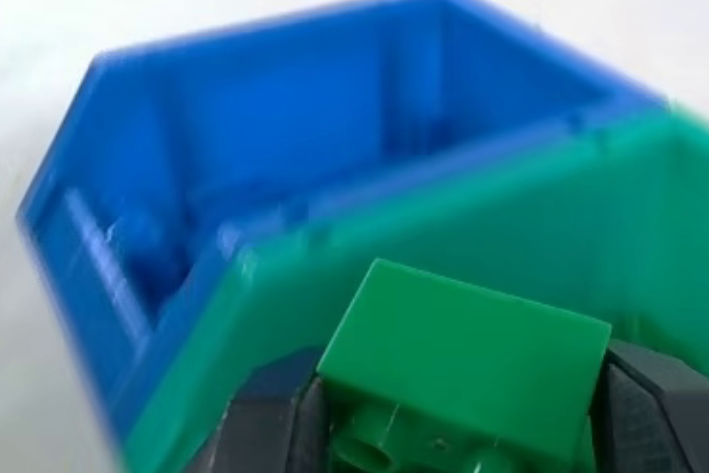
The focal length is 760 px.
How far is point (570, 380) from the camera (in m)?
0.090
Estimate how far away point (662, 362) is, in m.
0.086
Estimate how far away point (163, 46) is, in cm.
25.6
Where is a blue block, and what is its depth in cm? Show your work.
Position in the image: (211, 144)
Endpoints: (51, 285), (496, 10)
Size in pixels = √((496 - 51)² + (285 - 10)²) = 523 px
True size ≈ 18.6 cm
Depth = focal length × true size / size in pixels = 760 × 18.6 / 523 = 27.0 cm
